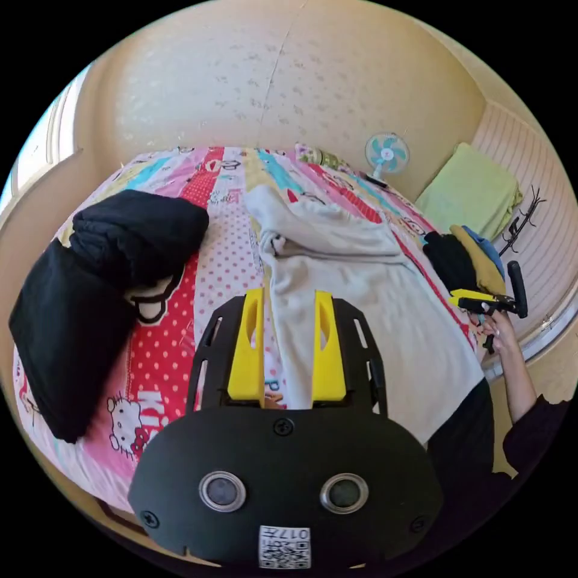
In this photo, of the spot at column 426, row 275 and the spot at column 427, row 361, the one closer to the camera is the spot at column 427, row 361.
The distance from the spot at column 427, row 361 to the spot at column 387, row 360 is 14.6 centimetres.
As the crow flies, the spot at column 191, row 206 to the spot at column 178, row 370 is 37.4 centimetres.
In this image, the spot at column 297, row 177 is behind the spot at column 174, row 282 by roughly 55.1 centimetres.
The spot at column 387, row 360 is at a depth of 31.0 centimetres.
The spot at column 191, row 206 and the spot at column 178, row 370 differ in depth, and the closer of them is the spot at column 178, row 370.
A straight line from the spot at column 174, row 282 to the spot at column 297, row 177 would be 90.1 centimetres long.
